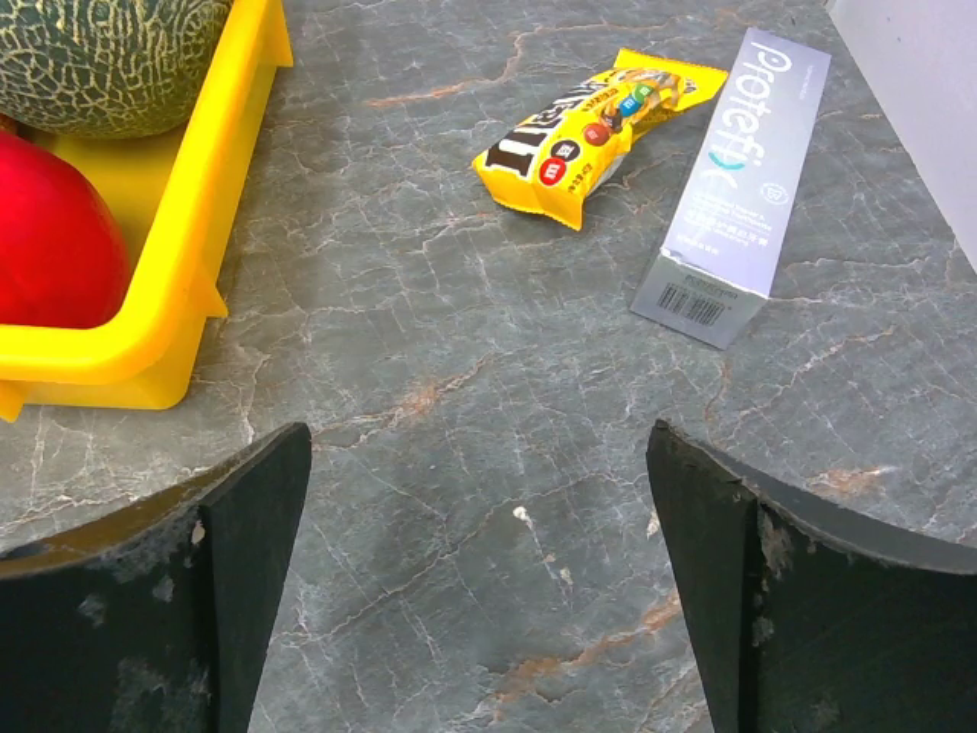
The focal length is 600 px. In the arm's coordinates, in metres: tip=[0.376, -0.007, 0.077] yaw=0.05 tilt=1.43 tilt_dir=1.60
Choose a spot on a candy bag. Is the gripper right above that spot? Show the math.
Candy bag: at (596, 130)
Where the gripper would land: (460, 519)
Gap right in the image ≈ 0.054 m
Gap up in the image ≈ 0.155 m
Image right, in the arm's axes = (cos(yaw), sin(yaw)) = (cos(0.05), sin(0.05)) = (0.999, 0.050)
Image up, in the arm's axes = (-sin(yaw), cos(yaw)) = (-0.050, 0.999)
Move = gap right · image right + gap up · image up = 0.054 · (0.999, 0.050) + 0.155 · (-0.050, 0.999) = (0.046, 0.158) m
Goal = tip + move = (0.376, -0.007) + (0.046, 0.158) = (0.422, 0.151) m
Length of the move = √(0.046² + 0.158²) = 0.165 m
Lined up (within 0.02 m)? 0.165 ≥ 0.02, so no
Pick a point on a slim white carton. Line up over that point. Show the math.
Slim white carton: at (733, 184)
Where the gripper would land: (460, 519)
Gap right in the image ≈ 0.107 m
Gap up in the image ≈ 0.126 m
Image right, in the arm's axes = (cos(yaw), sin(yaw)) = (cos(0.05), sin(0.05)) = (0.999, 0.050)
Image up, in the arm's axes = (-sin(yaw), cos(yaw)) = (-0.050, 0.999)
Move = gap right · image right + gap up · image up = 0.107 · (0.999, 0.050) + 0.126 · (-0.050, 0.999) = (0.101, 0.131) m
Goal = tip + move = (0.376, -0.007) + (0.101, 0.131) = (0.477, 0.124) m
Length of the move = √(0.101² + 0.131²) = 0.165 m
Lined up before moving (within 0.02 m)? 0.165 ≥ 0.02, so no
